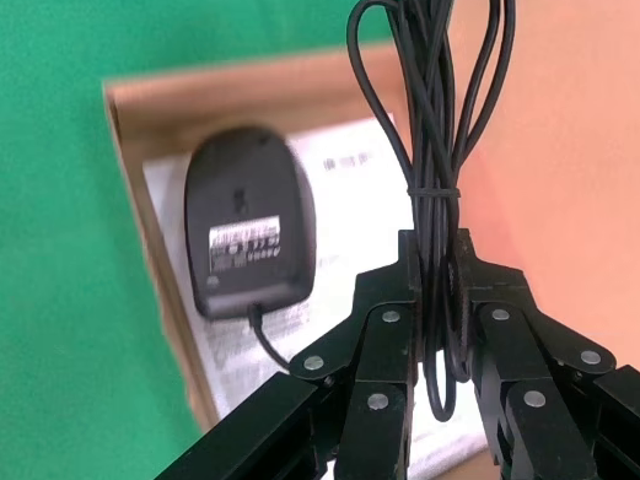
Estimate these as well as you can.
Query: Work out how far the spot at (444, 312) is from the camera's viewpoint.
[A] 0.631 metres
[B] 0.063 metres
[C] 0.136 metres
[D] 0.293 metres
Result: [C]
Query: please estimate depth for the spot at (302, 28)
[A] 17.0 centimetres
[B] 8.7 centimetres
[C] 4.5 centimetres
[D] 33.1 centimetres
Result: [D]
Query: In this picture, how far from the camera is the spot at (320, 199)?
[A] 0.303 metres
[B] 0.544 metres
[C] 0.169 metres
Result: [A]
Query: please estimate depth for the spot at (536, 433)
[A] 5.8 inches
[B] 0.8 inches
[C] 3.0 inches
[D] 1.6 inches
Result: [C]
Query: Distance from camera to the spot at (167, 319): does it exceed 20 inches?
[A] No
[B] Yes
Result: [A]
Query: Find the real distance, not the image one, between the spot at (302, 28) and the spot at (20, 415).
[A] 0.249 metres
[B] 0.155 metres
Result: [A]
